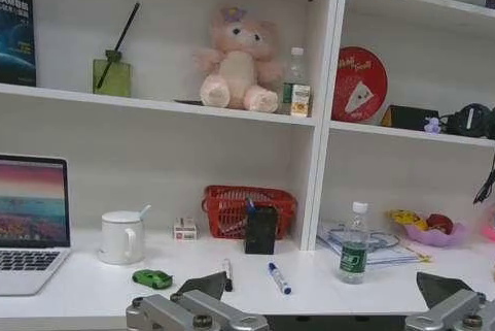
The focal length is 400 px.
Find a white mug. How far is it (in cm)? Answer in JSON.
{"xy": [124, 235], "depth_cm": 83.0}
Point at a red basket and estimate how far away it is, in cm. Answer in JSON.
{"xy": [223, 202], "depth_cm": 103.8}
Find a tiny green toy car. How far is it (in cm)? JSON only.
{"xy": [157, 279], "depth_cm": 75.4}
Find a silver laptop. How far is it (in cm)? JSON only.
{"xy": [23, 190], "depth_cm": 80.1}
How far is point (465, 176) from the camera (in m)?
1.425
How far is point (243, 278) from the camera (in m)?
0.849
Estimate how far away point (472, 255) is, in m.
1.200
